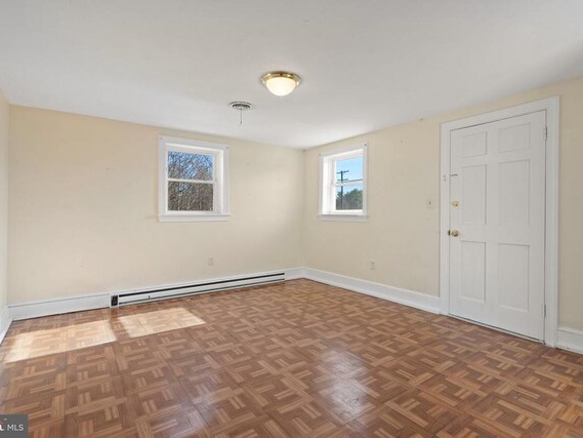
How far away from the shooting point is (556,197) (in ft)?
9.27

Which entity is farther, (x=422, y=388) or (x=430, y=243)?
(x=430, y=243)

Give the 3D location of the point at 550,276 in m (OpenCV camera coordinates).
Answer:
(2.31, 0.51, 2.86)

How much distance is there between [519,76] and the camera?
8.89ft

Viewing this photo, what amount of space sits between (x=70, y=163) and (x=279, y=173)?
301 cm

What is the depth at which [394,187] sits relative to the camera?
13.9 feet

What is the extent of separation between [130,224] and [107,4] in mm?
2792

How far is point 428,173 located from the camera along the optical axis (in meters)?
3.84

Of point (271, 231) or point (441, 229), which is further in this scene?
point (271, 231)

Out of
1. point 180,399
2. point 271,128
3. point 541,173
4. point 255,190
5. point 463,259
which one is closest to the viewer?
point 180,399

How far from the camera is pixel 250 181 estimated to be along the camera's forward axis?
16.8ft

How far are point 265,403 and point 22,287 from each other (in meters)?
3.18

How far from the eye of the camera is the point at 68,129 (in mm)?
3600

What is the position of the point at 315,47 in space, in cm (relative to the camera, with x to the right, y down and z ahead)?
(17, -122, 224)

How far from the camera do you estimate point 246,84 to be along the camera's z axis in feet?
9.43

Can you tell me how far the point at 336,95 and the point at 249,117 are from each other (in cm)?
120

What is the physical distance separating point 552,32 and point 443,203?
1.92m

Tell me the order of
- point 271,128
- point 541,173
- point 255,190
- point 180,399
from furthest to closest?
1. point 255,190
2. point 271,128
3. point 541,173
4. point 180,399

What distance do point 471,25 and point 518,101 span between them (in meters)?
1.53

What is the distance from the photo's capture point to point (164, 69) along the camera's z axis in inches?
101

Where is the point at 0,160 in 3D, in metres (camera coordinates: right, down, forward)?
(-2.79, -0.56, 2.95)

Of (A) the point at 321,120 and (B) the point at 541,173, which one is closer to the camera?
(B) the point at 541,173

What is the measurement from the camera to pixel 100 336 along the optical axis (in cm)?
292
